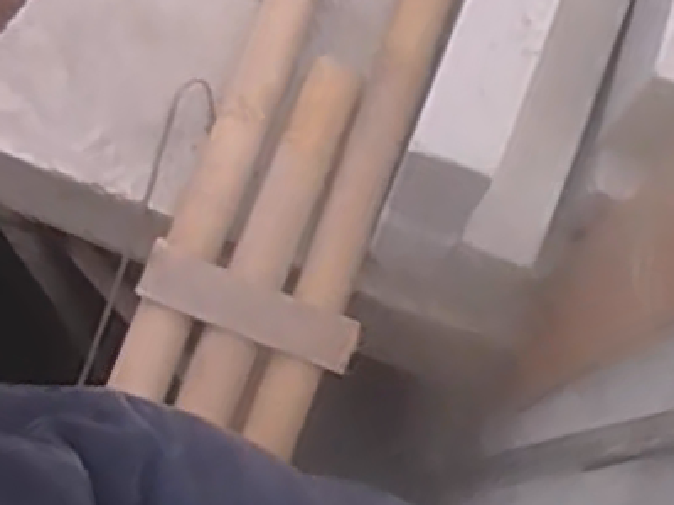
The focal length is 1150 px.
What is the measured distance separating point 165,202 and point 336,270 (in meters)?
0.27

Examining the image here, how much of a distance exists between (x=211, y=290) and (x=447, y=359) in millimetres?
371

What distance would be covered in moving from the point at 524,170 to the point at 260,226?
0.37m

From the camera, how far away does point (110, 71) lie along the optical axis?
1.72 m

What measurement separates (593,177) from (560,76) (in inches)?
6.77

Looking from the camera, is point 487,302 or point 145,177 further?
point 145,177

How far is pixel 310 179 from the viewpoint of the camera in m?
1.63

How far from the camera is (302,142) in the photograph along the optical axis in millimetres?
1638

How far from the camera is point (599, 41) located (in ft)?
5.29

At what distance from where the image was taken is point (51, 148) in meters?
1.69

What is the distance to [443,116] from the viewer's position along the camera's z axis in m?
1.31

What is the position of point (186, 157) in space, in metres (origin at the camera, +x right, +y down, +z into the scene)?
(-0.220, -0.139, 1.677)

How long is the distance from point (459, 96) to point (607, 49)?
375mm

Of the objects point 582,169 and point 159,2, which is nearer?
point 582,169

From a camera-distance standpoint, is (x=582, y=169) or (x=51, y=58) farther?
(x=51, y=58)

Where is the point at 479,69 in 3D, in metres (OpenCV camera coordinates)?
(0.159, -0.206, 1.328)

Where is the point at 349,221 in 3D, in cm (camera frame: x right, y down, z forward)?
(1.7, -4.4, 163.6)

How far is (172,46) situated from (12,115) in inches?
10.23

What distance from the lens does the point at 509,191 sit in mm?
1535

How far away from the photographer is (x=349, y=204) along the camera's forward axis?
1.64 meters

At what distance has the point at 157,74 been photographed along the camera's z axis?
171.8cm
